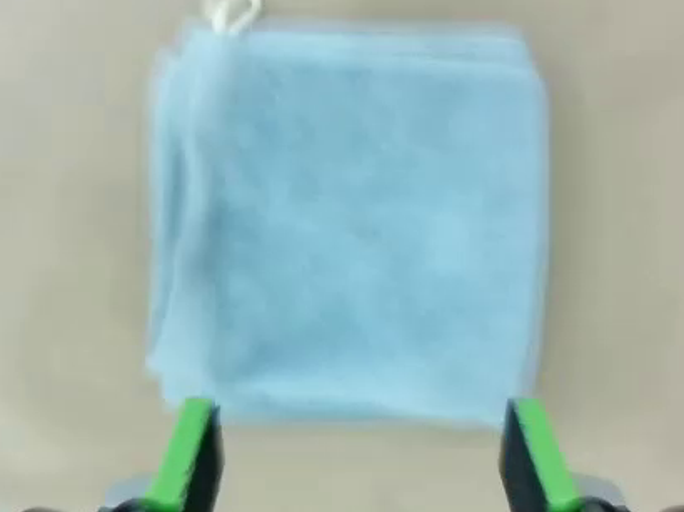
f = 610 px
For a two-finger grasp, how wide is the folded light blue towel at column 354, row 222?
Roughly 0.187 m.

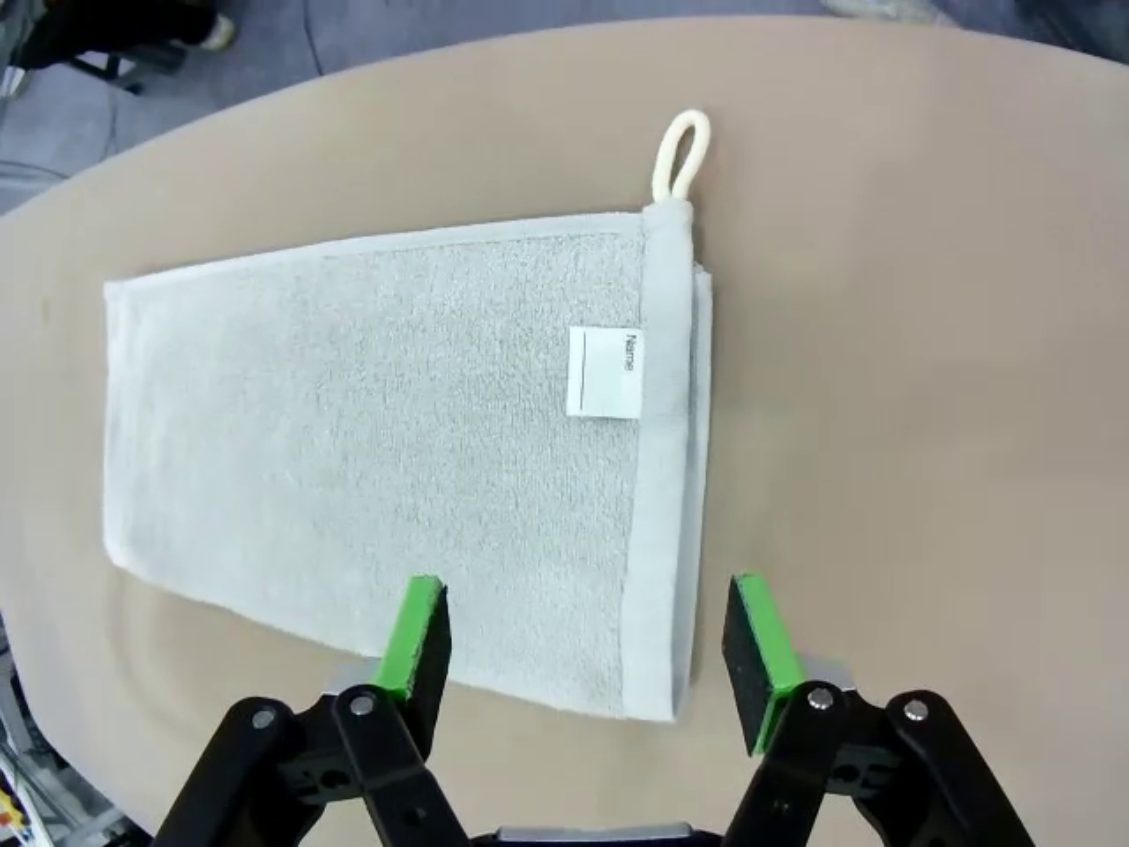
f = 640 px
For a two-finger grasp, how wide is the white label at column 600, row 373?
Roughly 0.027 m.

